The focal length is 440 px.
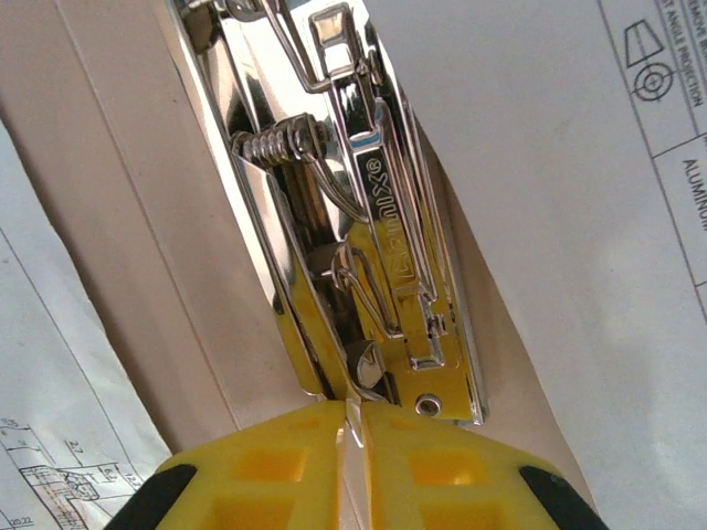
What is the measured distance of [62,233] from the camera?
0.295 feet

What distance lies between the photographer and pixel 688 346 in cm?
8.1

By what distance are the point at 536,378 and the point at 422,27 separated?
6.9cm

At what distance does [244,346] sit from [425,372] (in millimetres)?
39

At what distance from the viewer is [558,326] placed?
0.082 metres

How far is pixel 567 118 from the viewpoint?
0.070 meters

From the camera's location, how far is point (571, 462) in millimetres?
94

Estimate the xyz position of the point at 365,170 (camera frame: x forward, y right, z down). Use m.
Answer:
(0.075, 0.002, -0.016)

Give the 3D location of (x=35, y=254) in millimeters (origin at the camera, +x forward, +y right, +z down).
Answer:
(92, -67, -2)

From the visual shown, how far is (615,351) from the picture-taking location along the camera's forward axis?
83 mm

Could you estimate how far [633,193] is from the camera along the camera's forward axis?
72 mm

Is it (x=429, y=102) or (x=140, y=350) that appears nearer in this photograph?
(x=429, y=102)

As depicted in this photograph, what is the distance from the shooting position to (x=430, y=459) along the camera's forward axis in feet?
0.230

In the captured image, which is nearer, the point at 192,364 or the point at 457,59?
the point at 457,59

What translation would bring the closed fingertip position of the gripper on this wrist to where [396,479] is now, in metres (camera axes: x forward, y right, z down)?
(-0.034, 0.005, -0.004)

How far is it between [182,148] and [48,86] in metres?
0.027

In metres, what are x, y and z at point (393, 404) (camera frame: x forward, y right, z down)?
(0.087, 0.008, 0.028)

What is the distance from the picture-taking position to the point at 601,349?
0.273 ft

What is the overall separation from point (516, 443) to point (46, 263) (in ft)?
0.358

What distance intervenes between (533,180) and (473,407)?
0.161 feet

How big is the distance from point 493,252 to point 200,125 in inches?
2.19

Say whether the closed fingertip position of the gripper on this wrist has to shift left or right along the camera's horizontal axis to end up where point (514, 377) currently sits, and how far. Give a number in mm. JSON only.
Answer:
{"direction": "right", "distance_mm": 32}

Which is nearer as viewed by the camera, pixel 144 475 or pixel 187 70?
pixel 187 70

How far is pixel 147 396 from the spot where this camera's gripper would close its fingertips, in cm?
5.1
